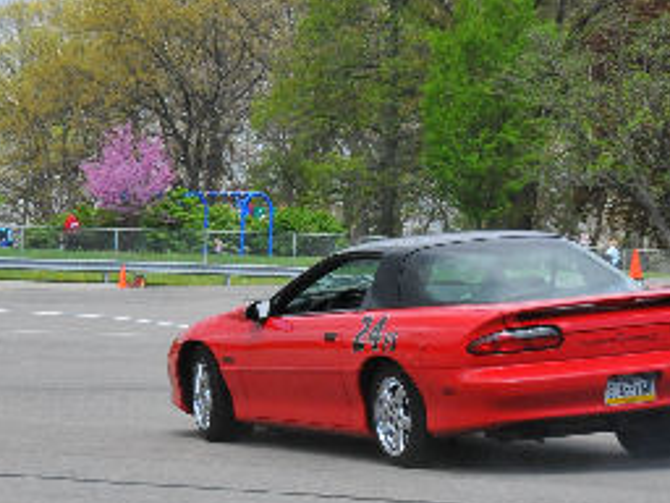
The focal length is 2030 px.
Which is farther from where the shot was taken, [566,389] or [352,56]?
[352,56]

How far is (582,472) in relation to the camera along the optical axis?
12.2 m

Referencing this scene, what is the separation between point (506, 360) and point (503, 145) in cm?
6401

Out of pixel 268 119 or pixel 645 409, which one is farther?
pixel 268 119

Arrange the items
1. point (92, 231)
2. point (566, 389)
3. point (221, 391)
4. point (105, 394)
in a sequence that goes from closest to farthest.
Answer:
point (566, 389)
point (221, 391)
point (105, 394)
point (92, 231)

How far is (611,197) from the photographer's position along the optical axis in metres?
77.5

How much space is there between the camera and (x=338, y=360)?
1300 cm

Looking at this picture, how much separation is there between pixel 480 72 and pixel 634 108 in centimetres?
793

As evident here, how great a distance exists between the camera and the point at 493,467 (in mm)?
12545

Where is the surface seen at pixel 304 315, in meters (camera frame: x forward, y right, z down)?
(13.54, -0.20, 0.43)

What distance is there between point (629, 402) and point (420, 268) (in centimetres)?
162

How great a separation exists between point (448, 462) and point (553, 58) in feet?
189

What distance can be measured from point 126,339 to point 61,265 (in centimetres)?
2427

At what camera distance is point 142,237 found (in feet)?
186

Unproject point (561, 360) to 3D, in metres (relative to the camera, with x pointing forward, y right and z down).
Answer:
(12.12, 1.36, 0.65)

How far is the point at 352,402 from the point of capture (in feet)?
42.4

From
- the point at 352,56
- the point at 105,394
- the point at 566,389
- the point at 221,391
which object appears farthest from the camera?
the point at 352,56

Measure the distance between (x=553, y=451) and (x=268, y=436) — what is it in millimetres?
2309

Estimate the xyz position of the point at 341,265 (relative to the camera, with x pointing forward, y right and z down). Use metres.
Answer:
(13.58, 0.04, 0.10)

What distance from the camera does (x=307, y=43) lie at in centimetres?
7599

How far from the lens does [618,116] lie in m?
68.4

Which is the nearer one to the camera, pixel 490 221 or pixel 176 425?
pixel 176 425

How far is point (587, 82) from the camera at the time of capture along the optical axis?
68443 millimetres
